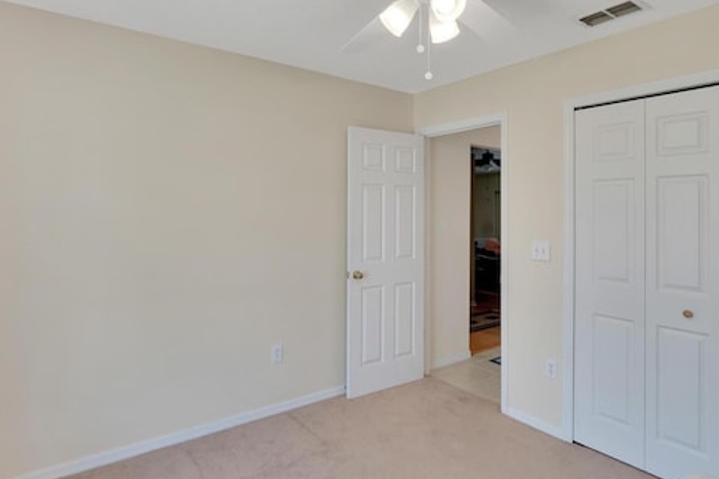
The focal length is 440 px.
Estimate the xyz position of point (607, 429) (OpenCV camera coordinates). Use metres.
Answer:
(1.42, 1.08, 2.66)

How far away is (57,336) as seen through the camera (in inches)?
88.3

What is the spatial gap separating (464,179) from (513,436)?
227cm

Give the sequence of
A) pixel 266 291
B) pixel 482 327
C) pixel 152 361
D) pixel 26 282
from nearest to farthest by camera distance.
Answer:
1. pixel 26 282
2. pixel 152 361
3. pixel 266 291
4. pixel 482 327

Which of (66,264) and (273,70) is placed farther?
(273,70)

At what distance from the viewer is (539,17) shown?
234cm

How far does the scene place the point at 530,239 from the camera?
9.89 ft

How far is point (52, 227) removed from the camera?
2209 millimetres

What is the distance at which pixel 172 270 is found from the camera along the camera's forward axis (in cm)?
260

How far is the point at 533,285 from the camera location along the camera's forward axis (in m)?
3.00

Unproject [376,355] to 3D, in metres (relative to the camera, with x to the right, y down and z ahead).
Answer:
(0.12, 0.90, 3.49)

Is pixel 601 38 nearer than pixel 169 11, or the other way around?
pixel 169 11

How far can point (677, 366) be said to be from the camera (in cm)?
240

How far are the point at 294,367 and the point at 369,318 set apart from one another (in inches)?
26.6

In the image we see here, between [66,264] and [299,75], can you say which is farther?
[299,75]

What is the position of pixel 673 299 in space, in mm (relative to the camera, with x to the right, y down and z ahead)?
(1621, 307, 2409)

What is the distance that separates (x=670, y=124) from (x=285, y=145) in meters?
2.24

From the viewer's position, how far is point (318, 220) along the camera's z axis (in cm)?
326

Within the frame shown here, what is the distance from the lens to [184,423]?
268cm

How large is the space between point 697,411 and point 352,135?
2580mm

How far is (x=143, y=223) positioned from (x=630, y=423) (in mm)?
2944

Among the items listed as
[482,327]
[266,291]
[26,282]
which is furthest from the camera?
[482,327]

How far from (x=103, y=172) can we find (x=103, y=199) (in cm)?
15
